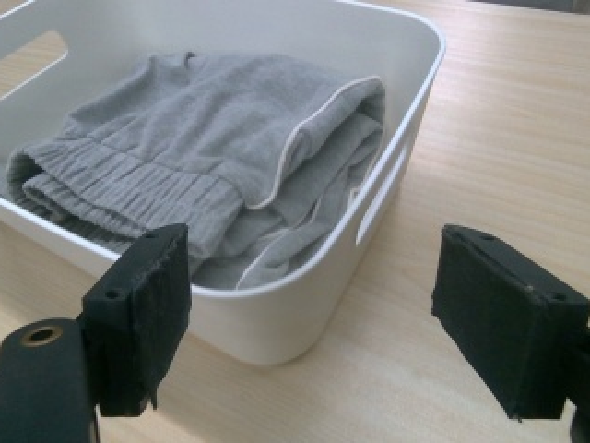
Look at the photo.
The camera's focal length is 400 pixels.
Order point (87, 32) and point (555, 196) by distance to the camera: which is closest?
Options: point (87, 32) | point (555, 196)
-> point (555, 196)
I'm wondering how far point (513, 335) is from point (555, 196).
Options: 71.1 inches | 35.9 inches | 18.1 inches | 9.2 inches
-> 9.2 inches
What's the z-distance of point (336, 275) from the camera?
Options: 7.0 inches | 3.8 inches | 2.0 inches | 1.1 inches
-> 7.0 inches
If you measured straight from point (87, 32) to point (397, 107) with a ruler, what would you get?
Options: 4.7 inches | 20.2 inches | 2.3 inches | 9.7 inches
-> 9.7 inches
Is the distance from the camera to point (434, 96) greater than the distance to point (294, 270)?
Options: Yes | No
-> Yes
What distance is there between point (336, 275) and point (294, 270)?
Options: 0.8 inches | 1.7 inches
-> 1.7 inches
Please tell me the depth of point (397, 107) as seen from the camera.
Options: 10.2 inches | 7.2 inches
-> 10.2 inches
camera to point (513, 335) distance pls
Options: 1.8 inches | 1.1 inches | 2.9 inches
-> 2.9 inches
